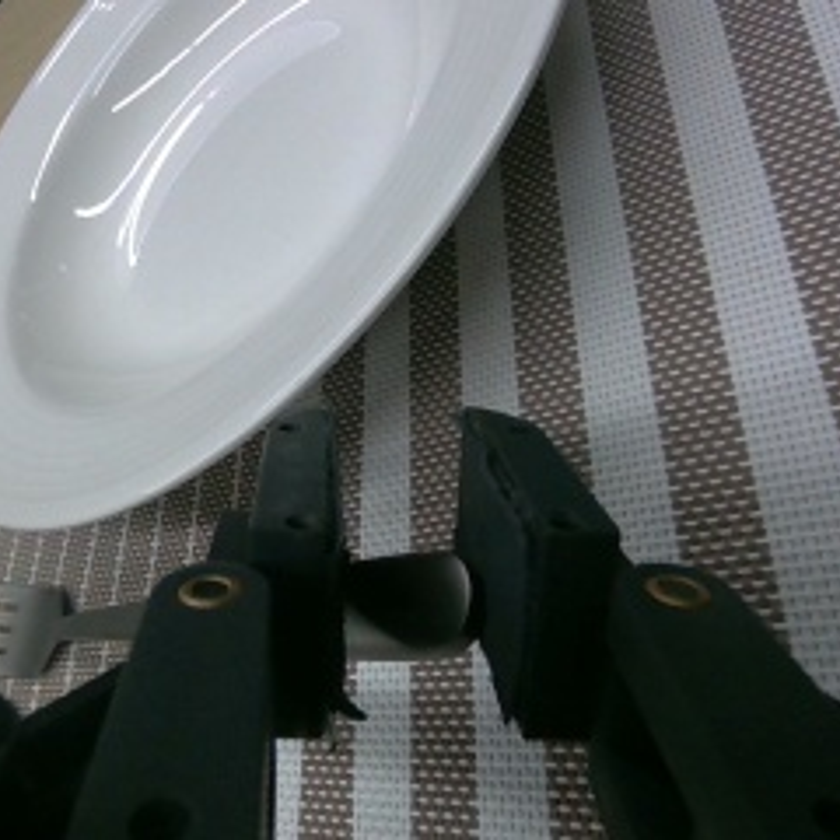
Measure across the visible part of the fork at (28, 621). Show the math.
True span ≈ 2.3 cm
Endpoints: (28, 586), (28, 677)
Span in the image = 677 - 586 = 91 px
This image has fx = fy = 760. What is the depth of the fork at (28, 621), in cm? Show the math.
Depth = focal length × true span / span in the image = 760 × 2.3 / 91 = 19.2 cm
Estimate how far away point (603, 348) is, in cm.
13.1
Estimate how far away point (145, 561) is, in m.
0.182
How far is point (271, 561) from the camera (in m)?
0.074
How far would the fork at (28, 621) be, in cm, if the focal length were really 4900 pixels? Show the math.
Depth = focal length × true span / span in the image = 4900 × 2.3 / 91 = 123.8 cm
